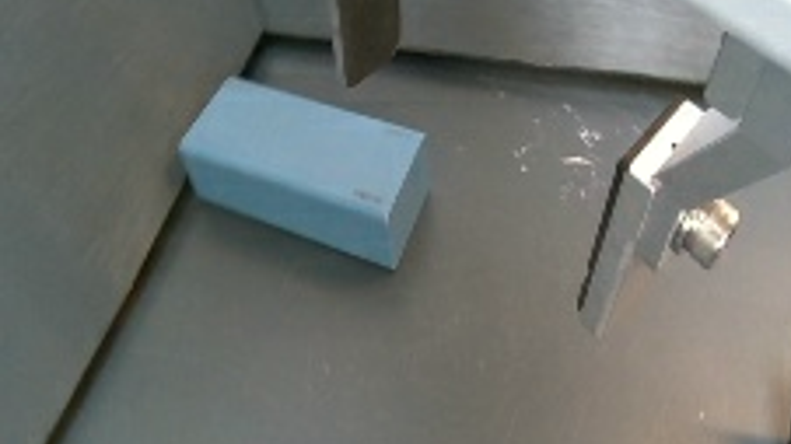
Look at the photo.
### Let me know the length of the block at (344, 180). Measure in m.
0.104 m

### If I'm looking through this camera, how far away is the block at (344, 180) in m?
0.221 m

